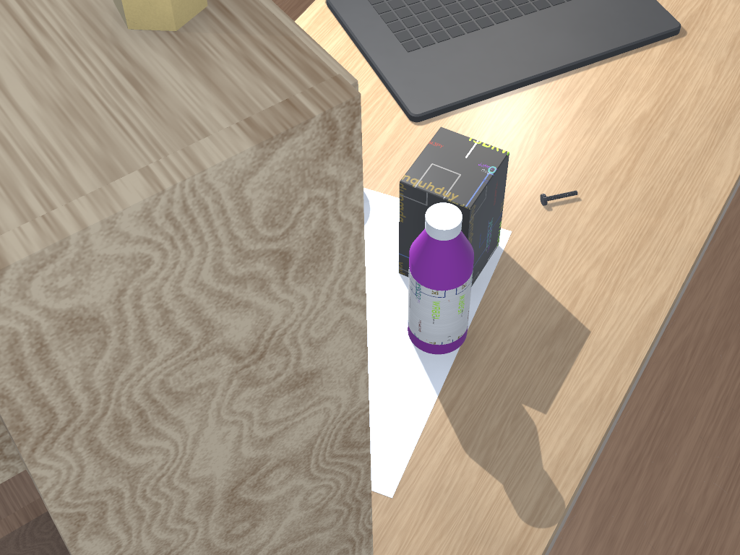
The camera sees the bolt at (556, 196) at a depth of 112 cm.
Comparing the spot at pixel (473, 221) and the spot at pixel (160, 164), the smaller distance from the camera belongs to the spot at pixel (160, 164).
The bottle at (440, 282) lies at roughly 92 cm from the camera.
A string stretched from the bottle at (440, 282) to the box at (459, 185) would measure 9 cm.
